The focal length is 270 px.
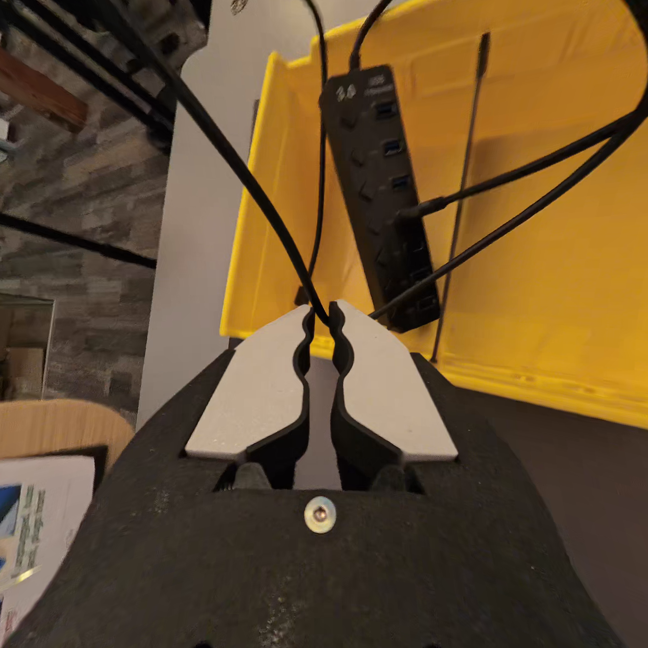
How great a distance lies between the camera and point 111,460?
175 millimetres

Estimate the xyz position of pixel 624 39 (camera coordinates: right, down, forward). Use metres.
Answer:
(0.165, -0.156, 0.149)

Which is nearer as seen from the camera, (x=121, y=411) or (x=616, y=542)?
(x=616, y=542)

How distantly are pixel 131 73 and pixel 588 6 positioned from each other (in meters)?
2.652

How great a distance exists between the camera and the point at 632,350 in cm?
17.7

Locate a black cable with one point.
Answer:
(245, 168)

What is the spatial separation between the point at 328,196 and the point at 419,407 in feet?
0.864

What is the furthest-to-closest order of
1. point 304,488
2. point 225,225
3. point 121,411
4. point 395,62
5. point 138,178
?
1. point 138,178
2. point 121,411
3. point 225,225
4. point 304,488
5. point 395,62

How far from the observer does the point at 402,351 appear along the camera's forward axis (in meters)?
0.095

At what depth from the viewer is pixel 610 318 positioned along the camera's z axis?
18.3cm

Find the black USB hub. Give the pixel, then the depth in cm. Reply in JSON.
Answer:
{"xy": [382, 196], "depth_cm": 18.3}

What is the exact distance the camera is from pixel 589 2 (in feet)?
0.453

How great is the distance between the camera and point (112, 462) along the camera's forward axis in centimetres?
17.5

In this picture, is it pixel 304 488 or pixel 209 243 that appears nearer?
pixel 304 488

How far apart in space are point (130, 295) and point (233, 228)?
163.7 centimetres

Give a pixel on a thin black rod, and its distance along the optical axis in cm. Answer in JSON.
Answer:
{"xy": [462, 196], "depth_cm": 16.0}

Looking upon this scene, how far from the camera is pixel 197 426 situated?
0.069 metres

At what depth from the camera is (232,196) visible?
0.347m

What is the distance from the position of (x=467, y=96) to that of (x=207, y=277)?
31.7cm

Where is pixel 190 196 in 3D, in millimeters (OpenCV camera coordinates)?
(-187, -179, 381)

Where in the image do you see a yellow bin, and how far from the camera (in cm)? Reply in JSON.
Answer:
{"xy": [526, 245], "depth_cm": 20.7}
